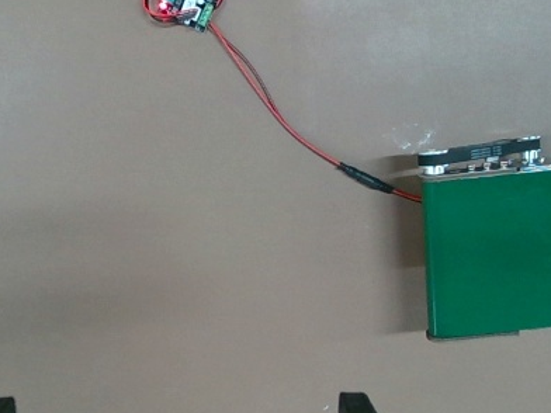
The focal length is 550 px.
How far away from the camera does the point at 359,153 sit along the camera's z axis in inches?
22.04

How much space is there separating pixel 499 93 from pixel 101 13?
39.8cm

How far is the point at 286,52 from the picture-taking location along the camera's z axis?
0.535 meters

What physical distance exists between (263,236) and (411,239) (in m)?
0.152

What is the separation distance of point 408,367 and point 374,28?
356mm

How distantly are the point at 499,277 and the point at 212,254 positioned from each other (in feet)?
0.895

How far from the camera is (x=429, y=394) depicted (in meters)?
0.616

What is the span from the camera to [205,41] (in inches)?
20.71

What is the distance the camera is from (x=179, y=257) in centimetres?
56.3

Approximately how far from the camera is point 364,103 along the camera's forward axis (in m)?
0.551

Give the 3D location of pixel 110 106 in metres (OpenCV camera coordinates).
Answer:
(-0.165, -0.101, 0.529)

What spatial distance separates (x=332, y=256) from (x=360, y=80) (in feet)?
0.591

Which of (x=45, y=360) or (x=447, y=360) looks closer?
(x=45, y=360)

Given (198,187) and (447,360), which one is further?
(447,360)

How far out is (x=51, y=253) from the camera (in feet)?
1.807

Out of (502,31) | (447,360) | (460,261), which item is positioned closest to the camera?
(460,261)

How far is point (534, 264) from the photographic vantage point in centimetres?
52.0

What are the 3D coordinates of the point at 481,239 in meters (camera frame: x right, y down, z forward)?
(0.184, 0.030, 0.514)

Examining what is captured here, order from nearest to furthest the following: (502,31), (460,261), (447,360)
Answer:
(460,261), (502,31), (447,360)

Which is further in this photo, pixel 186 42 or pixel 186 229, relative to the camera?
pixel 186 229

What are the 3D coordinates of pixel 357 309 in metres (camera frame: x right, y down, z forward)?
(0.086, 0.109, 0.591)

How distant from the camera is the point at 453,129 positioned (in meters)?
0.564

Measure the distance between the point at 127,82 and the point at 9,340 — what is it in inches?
12.09
